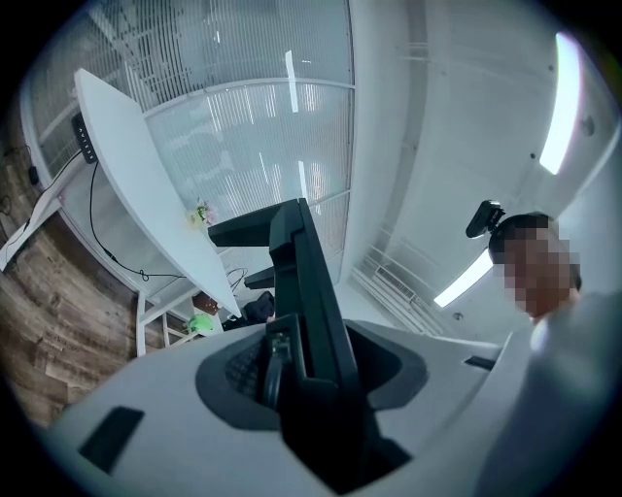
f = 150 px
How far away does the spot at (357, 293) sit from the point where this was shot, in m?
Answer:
3.249 metres
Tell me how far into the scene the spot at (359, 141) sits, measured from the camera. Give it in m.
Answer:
1.282 metres
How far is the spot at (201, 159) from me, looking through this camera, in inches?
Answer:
27.3 inches
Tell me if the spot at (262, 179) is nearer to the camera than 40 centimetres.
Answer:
no
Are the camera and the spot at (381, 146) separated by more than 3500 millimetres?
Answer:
no
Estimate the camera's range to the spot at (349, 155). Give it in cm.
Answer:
138.1 centimetres
